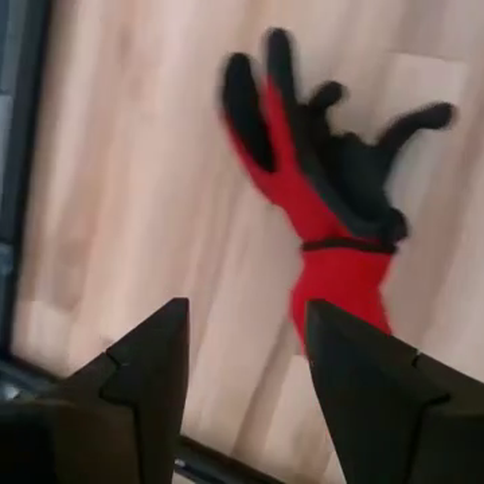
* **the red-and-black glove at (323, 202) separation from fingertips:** 13.4 cm
